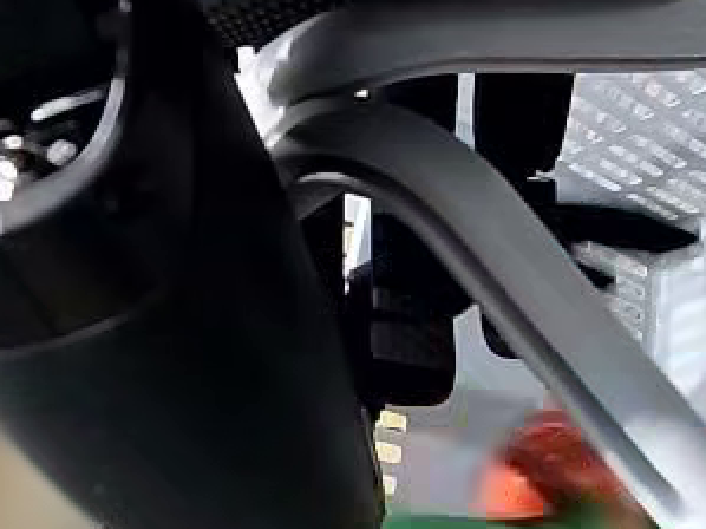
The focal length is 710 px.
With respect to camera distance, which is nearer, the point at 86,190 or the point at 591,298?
the point at 86,190

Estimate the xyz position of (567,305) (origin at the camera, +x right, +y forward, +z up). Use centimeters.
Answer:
(2.5, 8.3, -0.5)

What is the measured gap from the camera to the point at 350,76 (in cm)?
7.7

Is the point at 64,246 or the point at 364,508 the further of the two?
the point at 364,508

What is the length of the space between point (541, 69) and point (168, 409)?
55mm

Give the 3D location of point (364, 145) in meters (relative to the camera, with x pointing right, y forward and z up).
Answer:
(0.001, 0.079, 0.013)

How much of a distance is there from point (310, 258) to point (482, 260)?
0.069 ft

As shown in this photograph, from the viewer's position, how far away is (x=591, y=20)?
7.6 cm

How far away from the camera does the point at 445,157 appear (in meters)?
0.081

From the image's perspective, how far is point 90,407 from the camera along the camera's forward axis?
0.209 ft

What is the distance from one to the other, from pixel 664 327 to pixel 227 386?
0.373m

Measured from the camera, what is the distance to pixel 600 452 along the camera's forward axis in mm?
85

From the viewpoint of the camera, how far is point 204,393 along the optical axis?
0.218ft

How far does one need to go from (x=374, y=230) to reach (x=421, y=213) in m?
0.050

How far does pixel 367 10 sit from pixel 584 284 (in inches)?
1.57

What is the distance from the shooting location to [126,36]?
53 mm

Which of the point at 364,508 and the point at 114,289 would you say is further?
the point at 364,508

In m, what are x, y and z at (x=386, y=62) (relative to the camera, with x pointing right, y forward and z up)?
(0.004, 0.077, 0.022)

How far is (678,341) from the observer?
0.390 meters

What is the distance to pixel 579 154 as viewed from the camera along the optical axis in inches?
13.20
